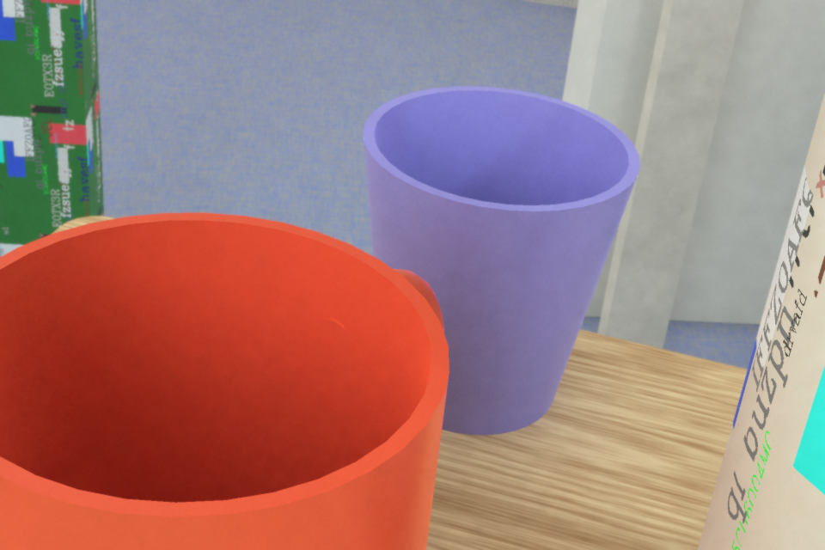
Prompt: If you measured from the camera, would pixel (8,57) or the cup seen at (497,252) be closer?
Response: Out of pixel (8,57) and the cup seen at (497,252), closest to the camera is the cup seen at (497,252).

Prompt: Of pixel (26,236) and the mug seen at (216,390), which sits deeper in the scene?
Response: Between the mug seen at (216,390) and pixel (26,236), the one that lies farther from the camera is pixel (26,236).

Prompt: which one closer to camera, pixel (229,49) or pixel (127,343)?
Response: Comparing pixel (229,49) and pixel (127,343), the smaller distance from the camera belongs to pixel (127,343).

Prompt: The mug seen at (216,390) from the cup seen at (497,252), distance?
Response: The direct distance between the mug seen at (216,390) and the cup seen at (497,252) works out to 8.7 centimetres.

Prompt: How far do you reckon pixel (82,382) is from pixel (137,282)?
Response: The 3D distance between pixel (82,382) and pixel (137,282) comes to 2.4 centimetres.

Prompt: Guess how far pixel (137,282) is from the lens.
Response: Looking through the camera, pixel (137,282) is about 25.7 centimetres away.

